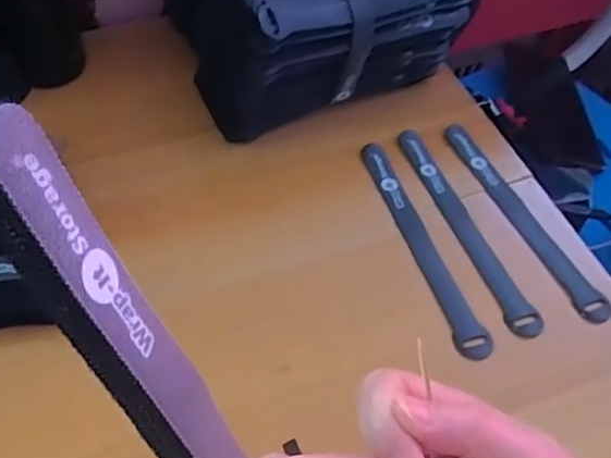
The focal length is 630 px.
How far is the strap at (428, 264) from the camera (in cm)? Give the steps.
Edges: (362, 148), (484, 359)
Physical size ≈ 18.7 cm
Size in the image = √((484 − 362)² + (359 − 148)²) = 244 px
Depth = focal length × physical size ÷ size in the image = 630 × 18.7 ÷ 244 = 48.3 cm
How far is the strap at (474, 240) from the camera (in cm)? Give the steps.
Edges: (398, 136), (535, 337)
Physical size ≈ 19.2 cm
Size in the image = √((535 − 398)² + (337 − 136)²) = 243 px
Depth = focal length × physical size ÷ size in the image = 630 × 19.2 ÷ 243 = 49.8 cm
